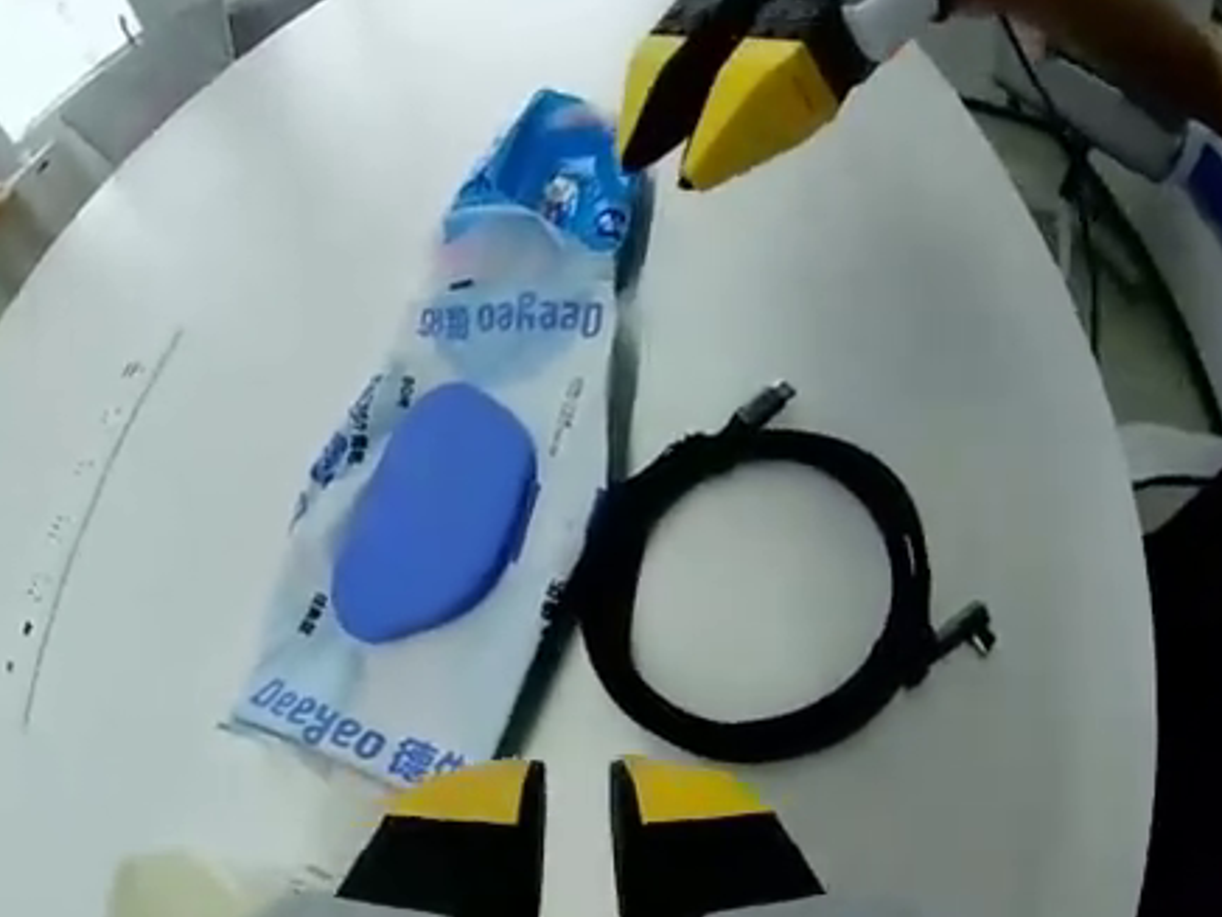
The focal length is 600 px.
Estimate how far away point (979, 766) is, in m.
0.16
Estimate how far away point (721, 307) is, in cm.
26.4
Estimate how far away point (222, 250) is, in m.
0.38
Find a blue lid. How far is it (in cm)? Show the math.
Position in the image: (438, 522)
Edge pixels: (374, 641), (501, 406)
Size in pixels = sqrt((501 - 374)^2 + (641 - 406)^2) = 267 px
True size: about 10.3 cm
Depth = focal length * true size / size in pixels = 600 * 10.3 / 267 = 23.1 cm
